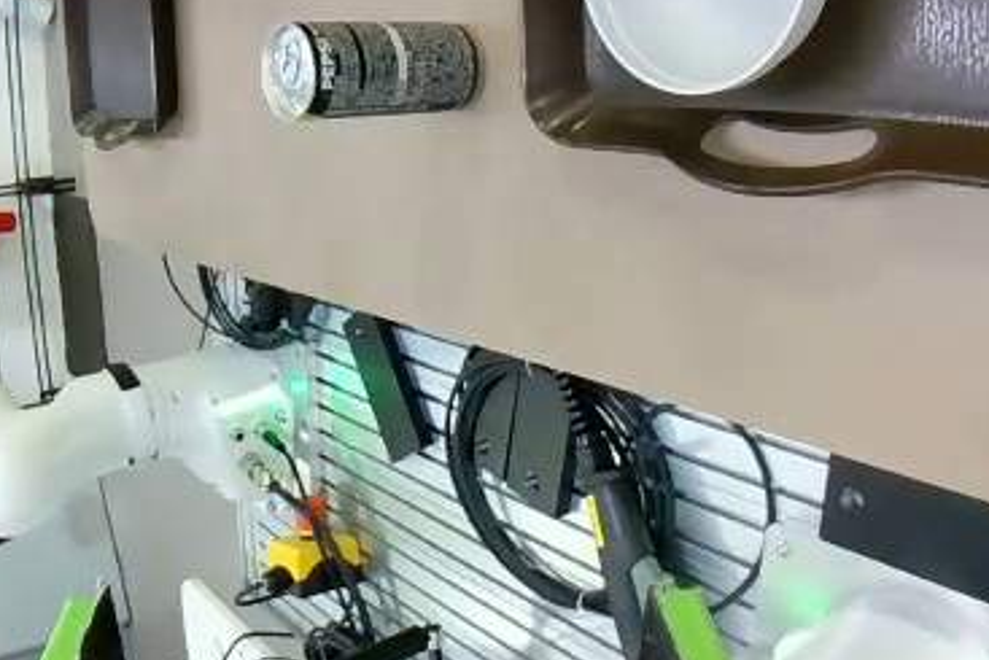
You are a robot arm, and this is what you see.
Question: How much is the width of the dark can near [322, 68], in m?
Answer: 0.049 m.

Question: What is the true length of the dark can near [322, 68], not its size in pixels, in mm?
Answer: 120 mm.

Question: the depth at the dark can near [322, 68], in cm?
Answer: 47.4 cm.

